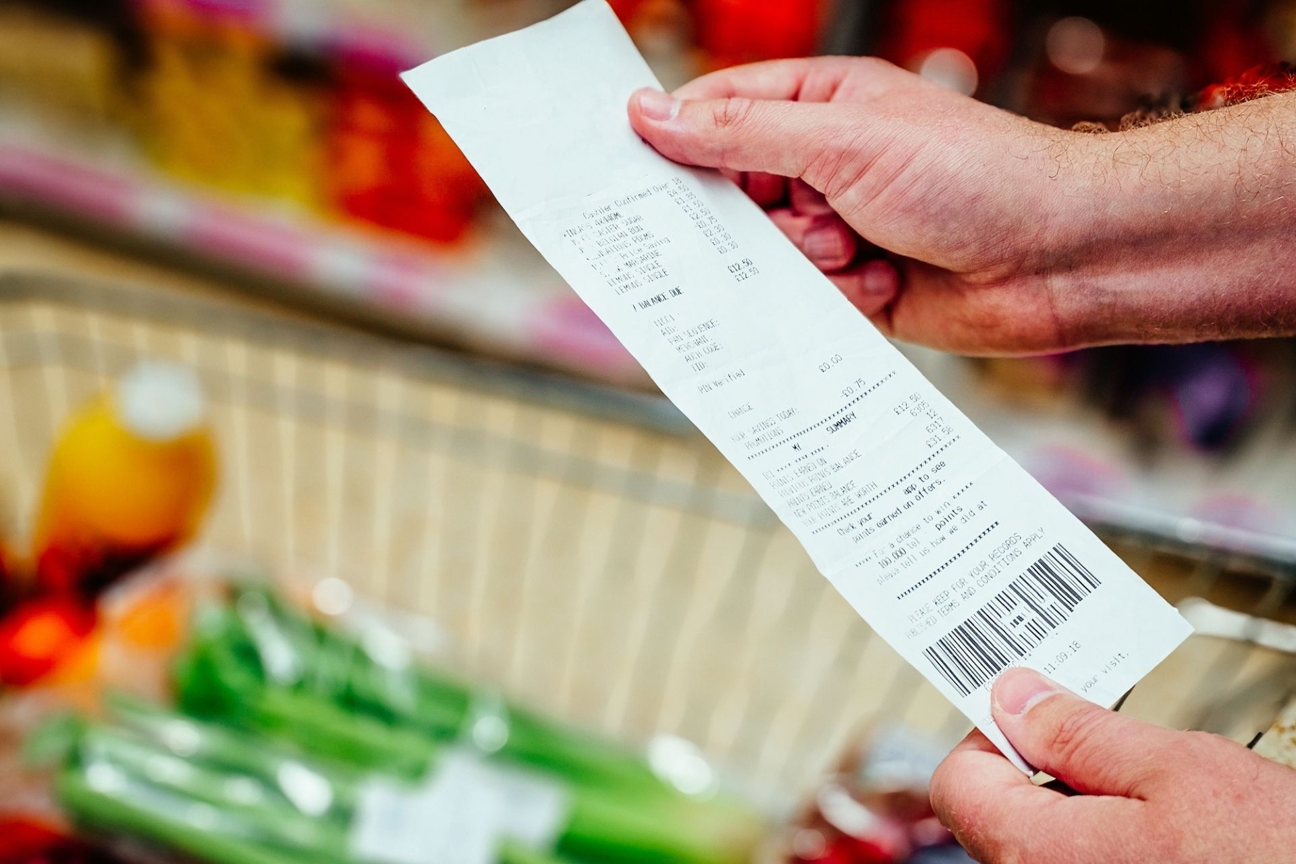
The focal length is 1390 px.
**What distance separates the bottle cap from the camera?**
about 67.6 cm

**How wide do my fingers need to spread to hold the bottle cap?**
about 3.8 cm

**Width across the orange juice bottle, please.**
about 8.1 cm

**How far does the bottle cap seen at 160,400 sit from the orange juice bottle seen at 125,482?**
about 4.7 cm

